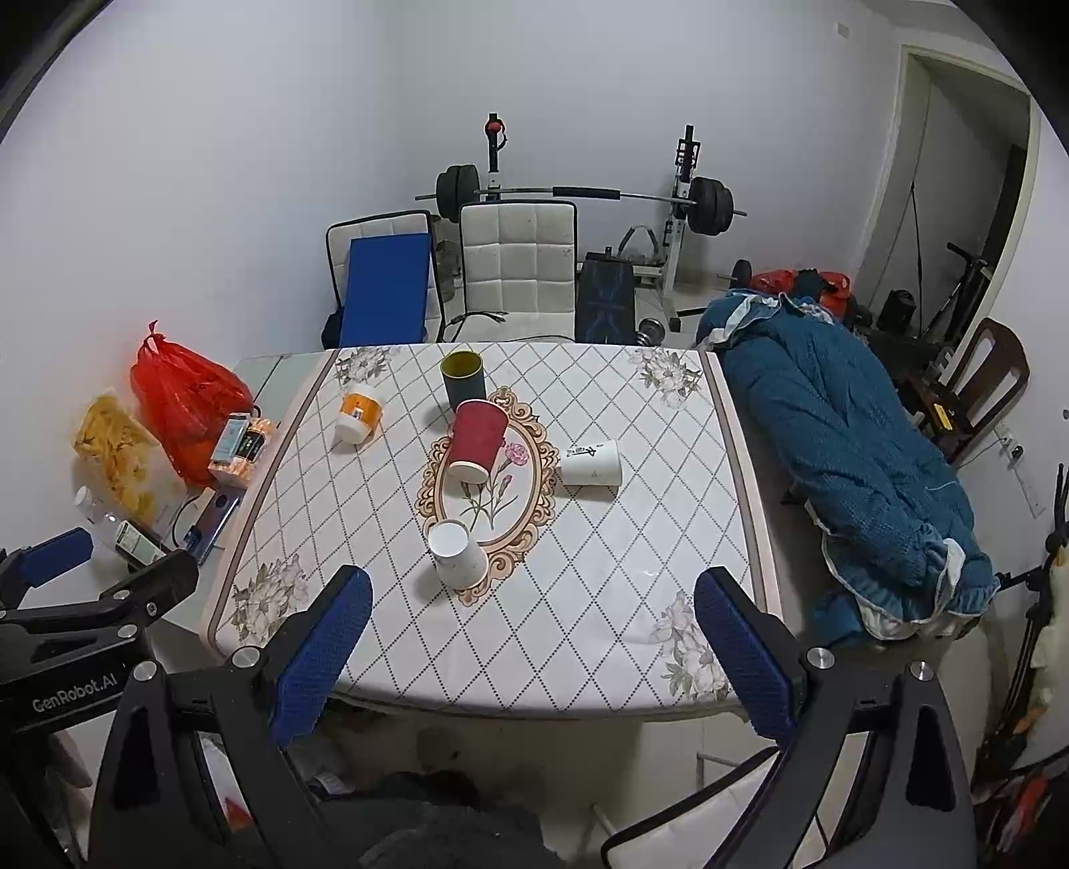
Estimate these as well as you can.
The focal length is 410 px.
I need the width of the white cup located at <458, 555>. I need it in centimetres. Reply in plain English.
Probably around 6 cm.
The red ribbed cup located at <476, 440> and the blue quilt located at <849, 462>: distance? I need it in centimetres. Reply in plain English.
Around 116 cm, point to point.
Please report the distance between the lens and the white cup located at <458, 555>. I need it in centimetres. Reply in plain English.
49 cm from the camera.
